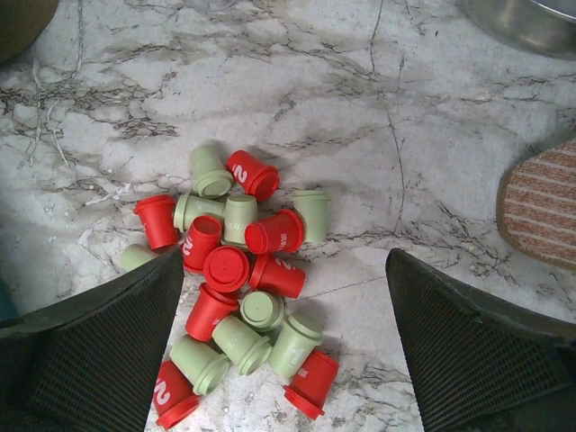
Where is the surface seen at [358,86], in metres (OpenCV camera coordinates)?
(0.068, -0.131, 0.351)

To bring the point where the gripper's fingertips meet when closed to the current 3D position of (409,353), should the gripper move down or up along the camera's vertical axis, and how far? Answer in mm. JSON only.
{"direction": "down", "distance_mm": 29}

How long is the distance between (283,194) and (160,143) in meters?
0.13

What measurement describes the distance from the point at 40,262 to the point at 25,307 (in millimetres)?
42

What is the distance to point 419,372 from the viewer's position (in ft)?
0.37

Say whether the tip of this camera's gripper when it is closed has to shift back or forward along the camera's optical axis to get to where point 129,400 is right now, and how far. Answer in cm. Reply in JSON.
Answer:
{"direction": "back", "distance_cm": 5.0}

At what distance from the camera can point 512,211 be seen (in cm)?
30.1

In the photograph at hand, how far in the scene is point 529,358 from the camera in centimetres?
6.1

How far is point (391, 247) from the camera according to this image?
0.31m

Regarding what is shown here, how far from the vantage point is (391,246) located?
31.4cm

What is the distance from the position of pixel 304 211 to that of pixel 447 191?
0.447 ft

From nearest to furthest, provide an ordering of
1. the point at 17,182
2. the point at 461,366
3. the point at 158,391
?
the point at 461,366 → the point at 158,391 → the point at 17,182

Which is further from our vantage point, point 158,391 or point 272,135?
point 272,135

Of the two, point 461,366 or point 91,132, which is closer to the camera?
point 461,366

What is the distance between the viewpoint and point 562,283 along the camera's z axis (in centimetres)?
29.8

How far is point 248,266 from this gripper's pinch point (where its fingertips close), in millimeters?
136

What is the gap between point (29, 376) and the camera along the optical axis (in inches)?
2.39

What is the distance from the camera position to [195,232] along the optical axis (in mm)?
280

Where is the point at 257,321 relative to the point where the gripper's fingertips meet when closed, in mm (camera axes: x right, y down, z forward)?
(-19, 61, 119)

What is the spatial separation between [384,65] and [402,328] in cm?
30.3

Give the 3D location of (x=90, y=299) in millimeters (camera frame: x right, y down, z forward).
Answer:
(-52, 21, 91)

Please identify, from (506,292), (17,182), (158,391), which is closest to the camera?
(158,391)

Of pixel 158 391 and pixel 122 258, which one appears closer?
pixel 158 391

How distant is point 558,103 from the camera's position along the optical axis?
334 mm

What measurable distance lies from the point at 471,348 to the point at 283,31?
1.214ft

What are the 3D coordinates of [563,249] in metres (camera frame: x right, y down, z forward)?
(0.217, 0.025, 0.277)

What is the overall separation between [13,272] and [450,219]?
407mm
